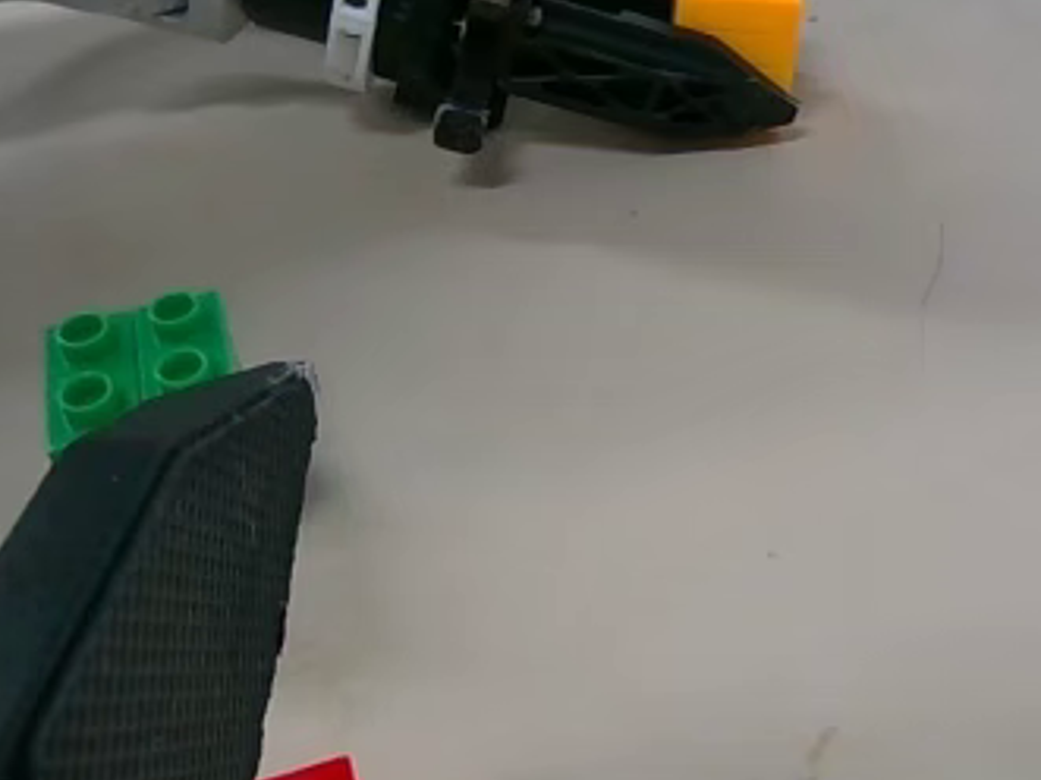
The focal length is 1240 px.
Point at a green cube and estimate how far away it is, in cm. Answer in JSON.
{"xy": [114, 360], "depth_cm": 23.2}
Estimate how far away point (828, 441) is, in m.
0.241
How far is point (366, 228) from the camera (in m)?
0.289
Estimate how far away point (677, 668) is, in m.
0.203
